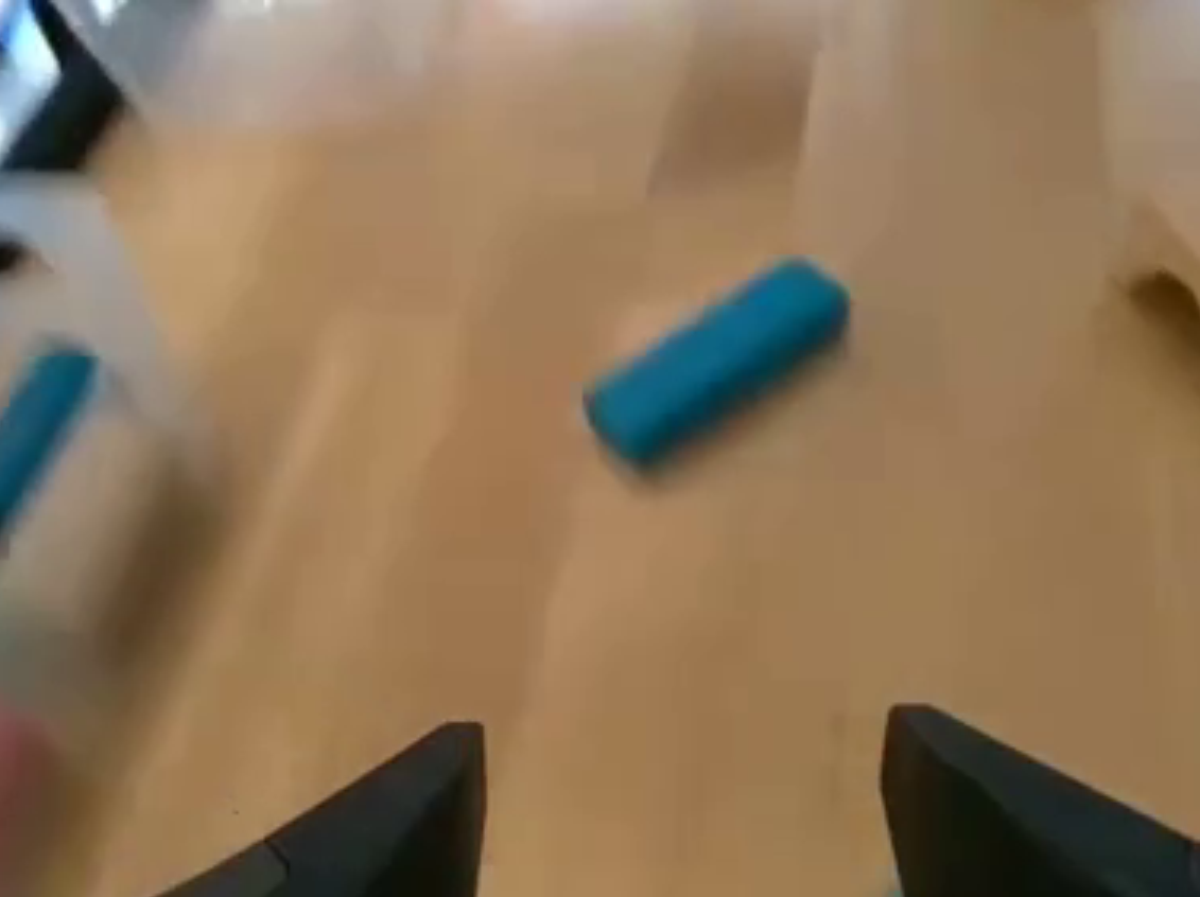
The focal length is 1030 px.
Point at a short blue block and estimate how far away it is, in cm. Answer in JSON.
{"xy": [759, 332], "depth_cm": 28.0}
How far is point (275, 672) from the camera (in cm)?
26.9
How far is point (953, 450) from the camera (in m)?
0.266
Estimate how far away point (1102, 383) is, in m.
0.268
